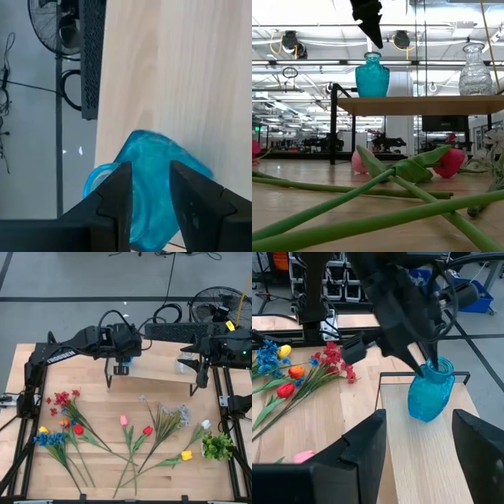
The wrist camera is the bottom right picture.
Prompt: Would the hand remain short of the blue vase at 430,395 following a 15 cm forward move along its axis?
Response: Yes.

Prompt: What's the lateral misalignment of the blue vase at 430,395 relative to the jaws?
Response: Right by 4 cm.

